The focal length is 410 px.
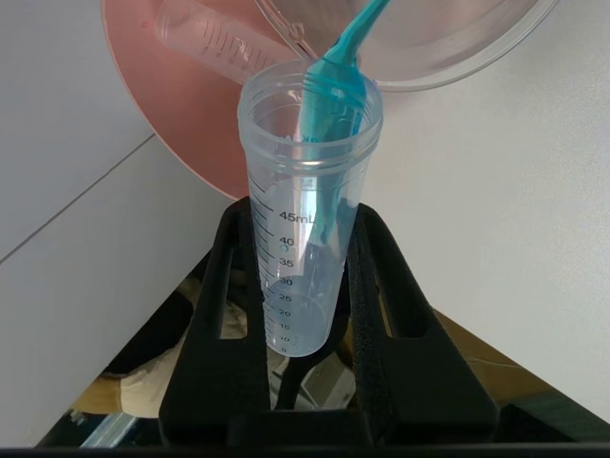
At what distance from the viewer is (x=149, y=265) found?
586 millimetres

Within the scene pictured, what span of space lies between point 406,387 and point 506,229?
8.94 inches

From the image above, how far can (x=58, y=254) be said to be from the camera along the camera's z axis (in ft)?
1.258

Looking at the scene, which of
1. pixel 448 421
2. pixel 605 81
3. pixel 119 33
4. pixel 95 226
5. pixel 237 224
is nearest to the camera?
pixel 448 421

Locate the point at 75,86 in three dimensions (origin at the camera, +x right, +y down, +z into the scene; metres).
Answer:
(-0.173, -0.108, 0.293)

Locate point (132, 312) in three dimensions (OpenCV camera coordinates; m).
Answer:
(-0.272, 0.132, 0.623)

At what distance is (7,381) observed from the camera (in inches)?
16.47

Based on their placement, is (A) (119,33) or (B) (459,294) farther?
(B) (459,294)

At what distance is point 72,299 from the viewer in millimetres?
448

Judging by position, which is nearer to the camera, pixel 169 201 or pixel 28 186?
pixel 28 186

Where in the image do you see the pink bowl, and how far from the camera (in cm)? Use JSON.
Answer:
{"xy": [169, 102], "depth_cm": 26.0}

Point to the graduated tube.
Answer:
[309, 147]

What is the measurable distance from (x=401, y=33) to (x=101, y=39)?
8.69 inches

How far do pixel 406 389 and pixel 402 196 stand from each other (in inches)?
9.38

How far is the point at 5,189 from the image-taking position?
287mm

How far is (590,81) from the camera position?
7.32 inches

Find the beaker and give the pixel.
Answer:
(467, 56)

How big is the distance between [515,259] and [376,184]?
4.06 inches

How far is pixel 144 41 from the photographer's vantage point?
0.230 metres

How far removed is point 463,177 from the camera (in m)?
0.258
